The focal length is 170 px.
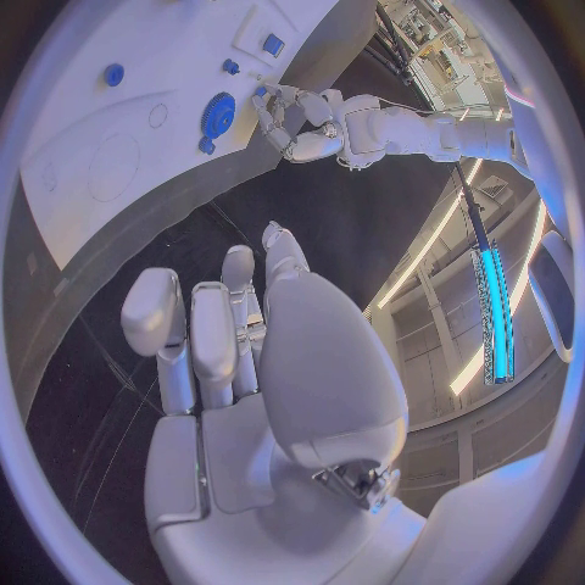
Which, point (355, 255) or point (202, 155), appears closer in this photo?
point (202, 155)

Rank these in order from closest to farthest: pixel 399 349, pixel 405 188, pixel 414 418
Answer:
pixel 405 188 < pixel 414 418 < pixel 399 349

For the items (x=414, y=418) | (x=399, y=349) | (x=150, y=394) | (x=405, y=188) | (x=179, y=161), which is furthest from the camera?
(x=399, y=349)

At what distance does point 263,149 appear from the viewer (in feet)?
1.46

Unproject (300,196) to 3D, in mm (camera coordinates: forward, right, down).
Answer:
(1036, 93, -514)

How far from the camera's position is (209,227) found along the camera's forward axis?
2.896ft

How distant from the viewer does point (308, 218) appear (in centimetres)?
111.6

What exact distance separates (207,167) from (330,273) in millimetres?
1201

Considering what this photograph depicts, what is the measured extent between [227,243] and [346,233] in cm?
85.0

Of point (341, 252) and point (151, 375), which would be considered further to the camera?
point (341, 252)

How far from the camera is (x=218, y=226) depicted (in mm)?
938

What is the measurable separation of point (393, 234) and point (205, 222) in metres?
1.37

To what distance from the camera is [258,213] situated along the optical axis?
42.71 inches

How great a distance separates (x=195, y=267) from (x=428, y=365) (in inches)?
128.87

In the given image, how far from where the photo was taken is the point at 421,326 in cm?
231.2

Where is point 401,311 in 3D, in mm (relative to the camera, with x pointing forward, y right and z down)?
(2758, 2246, 299)

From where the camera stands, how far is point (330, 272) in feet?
4.40

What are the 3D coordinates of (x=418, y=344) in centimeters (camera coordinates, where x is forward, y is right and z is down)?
(228.1, 230.5, 72.7)

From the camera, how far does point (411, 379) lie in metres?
2.18

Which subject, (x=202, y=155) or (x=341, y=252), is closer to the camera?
(x=202, y=155)

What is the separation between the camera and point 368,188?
984 mm

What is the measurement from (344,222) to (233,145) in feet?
3.31

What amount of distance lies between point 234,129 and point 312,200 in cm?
88.7
